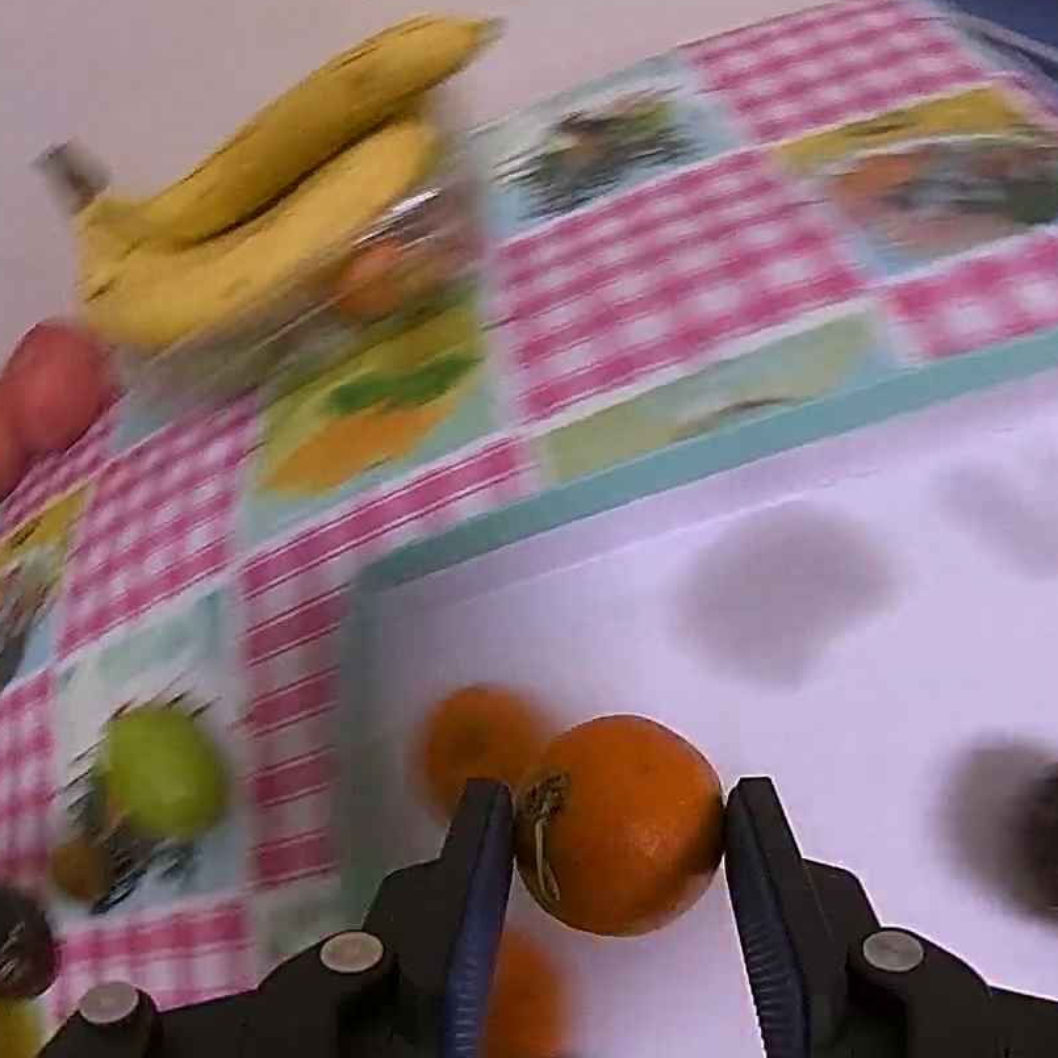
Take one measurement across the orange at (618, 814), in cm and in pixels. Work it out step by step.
True size: about 3.2 cm
Edges: (618, 715), (618, 935)
Size in pixels = 935 - 715 = 220 px
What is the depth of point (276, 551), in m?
0.278
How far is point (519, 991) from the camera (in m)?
0.156
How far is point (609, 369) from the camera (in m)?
0.257
